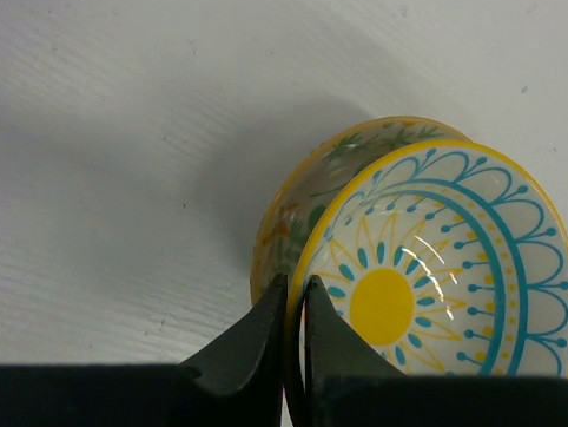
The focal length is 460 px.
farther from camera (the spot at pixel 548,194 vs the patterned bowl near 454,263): The spot at pixel 548,194
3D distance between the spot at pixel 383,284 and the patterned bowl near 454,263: 3 centimetres
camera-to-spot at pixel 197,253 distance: 21 centimetres
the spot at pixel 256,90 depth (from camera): 21 centimetres
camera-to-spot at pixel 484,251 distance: 18 centimetres
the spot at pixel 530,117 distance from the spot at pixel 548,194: 5 centimetres
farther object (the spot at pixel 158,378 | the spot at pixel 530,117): The spot at pixel 530,117
